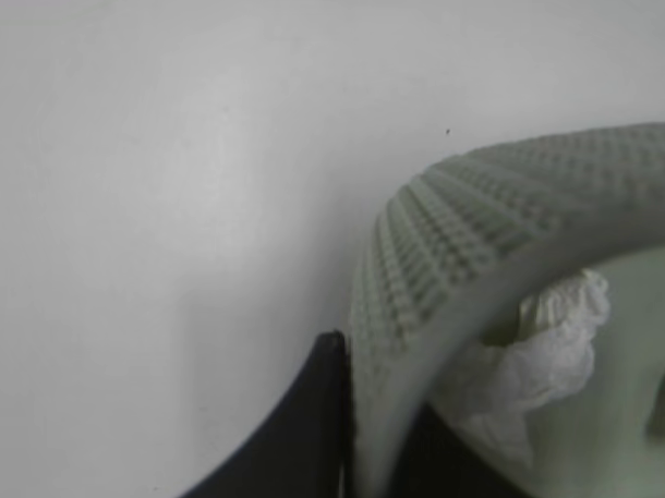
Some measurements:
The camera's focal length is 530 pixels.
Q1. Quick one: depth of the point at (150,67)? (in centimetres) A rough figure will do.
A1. Depth: 20 cm.

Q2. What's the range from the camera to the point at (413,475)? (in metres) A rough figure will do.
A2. I'd estimate 0.07 m.

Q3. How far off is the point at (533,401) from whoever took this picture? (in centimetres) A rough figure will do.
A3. About 18 cm from the camera.

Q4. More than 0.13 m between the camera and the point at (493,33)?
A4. yep

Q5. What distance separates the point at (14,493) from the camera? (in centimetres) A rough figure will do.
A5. It's about 22 cm away.

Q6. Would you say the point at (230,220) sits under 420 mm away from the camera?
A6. yep

